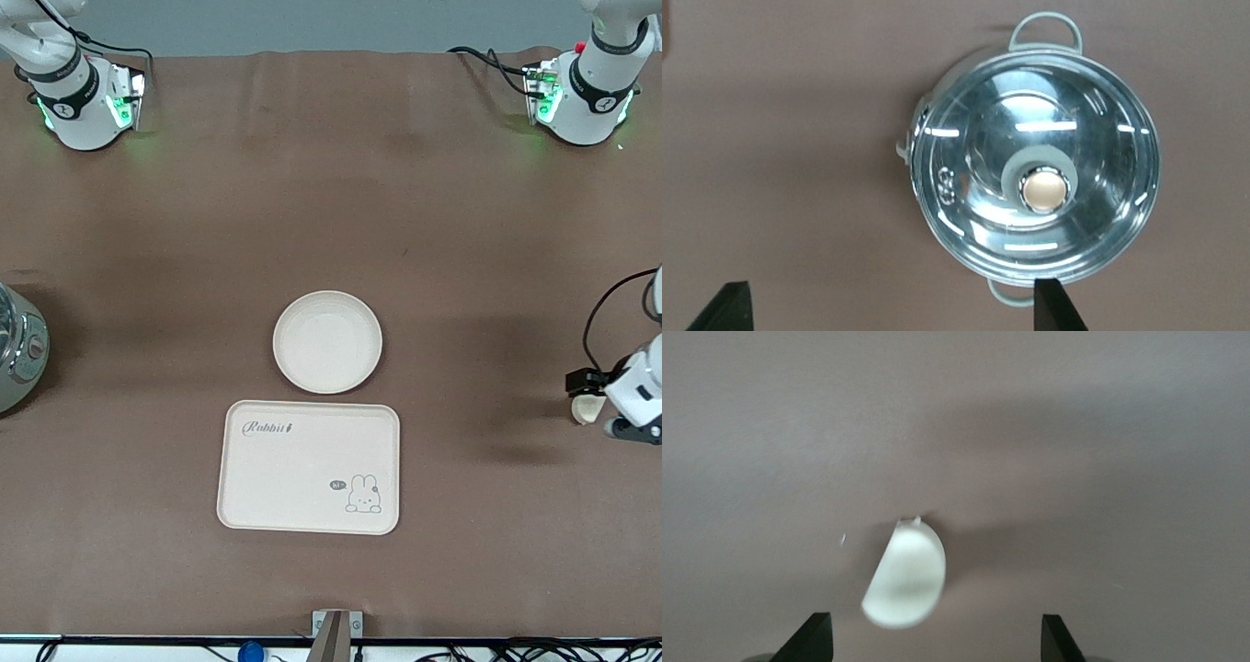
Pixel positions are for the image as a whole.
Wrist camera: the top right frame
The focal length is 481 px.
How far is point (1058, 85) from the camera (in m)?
0.537
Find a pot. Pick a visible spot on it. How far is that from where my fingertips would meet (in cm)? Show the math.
Where the fingertips would meet: at (893, 287), depth ~ 16.4 cm
Pot: at (1036, 181), depth ~ 42.4 cm
Ahead = object depth - fingertip depth = 42.4 - 16.4 = 26.0 cm
Right of the fingertips ~ 10.9 cm
Down from the fingertips ~ 0.0 cm
Straight-line distance = sqrt(ahead**2 + right**2 + down**2) = sqrt(26.0**2 + 10.9**2 + 0.0**2) = 28.2 cm
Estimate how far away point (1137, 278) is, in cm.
62.4
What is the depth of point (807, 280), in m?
0.653
